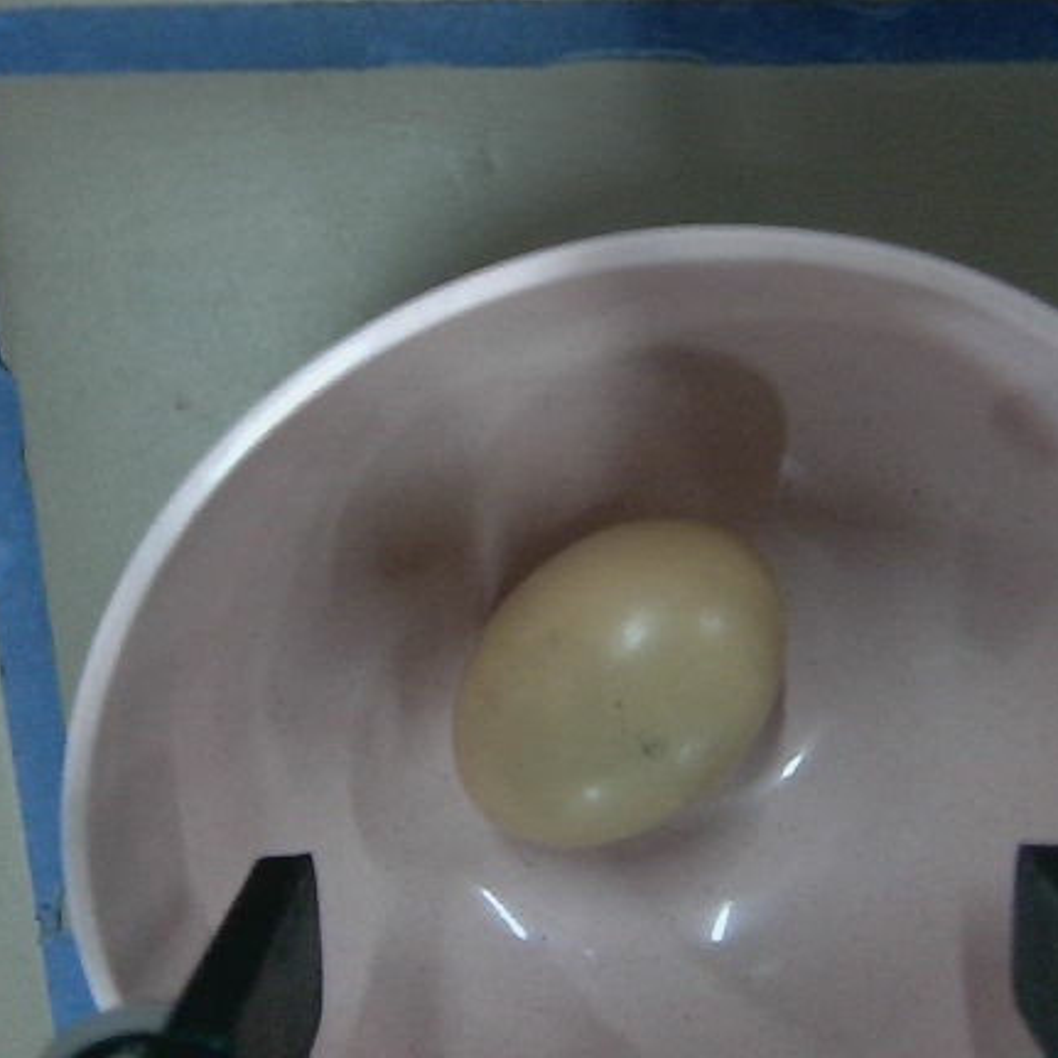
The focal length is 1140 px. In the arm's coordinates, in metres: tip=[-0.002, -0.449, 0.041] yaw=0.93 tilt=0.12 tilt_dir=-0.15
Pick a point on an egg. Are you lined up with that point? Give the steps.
Egg: at (619, 676)
Spot straight below the gripper: (646, 831)
Gap right in the image ~ -0.004 m
Gap up in the image ~ 0.027 m
Image right, in the arm's axes = (cos(yaw), sin(yaw)) = (cos(0.93), sin(0.93)) = (0.598, 0.802)
Image up, in the arm's axes = (-sin(yaw), cos(yaw)) = (-0.802, 0.598)
Move = gap right * image right + gap up * image up = -0.004 * (0.598, 0.802) + 0.027 * (-0.802, 0.598) = (-0.024, 0.013) m
New position = tip + move = (-0.002, -0.449) + (-0.024, 0.013) = (-0.026, -0.436) m
Length of the move = sqrt((-0.024)**2 + 0.013**2) = 0.027 m
Lined up (within 0.02 m)? 0.027 >= 0.02, so no
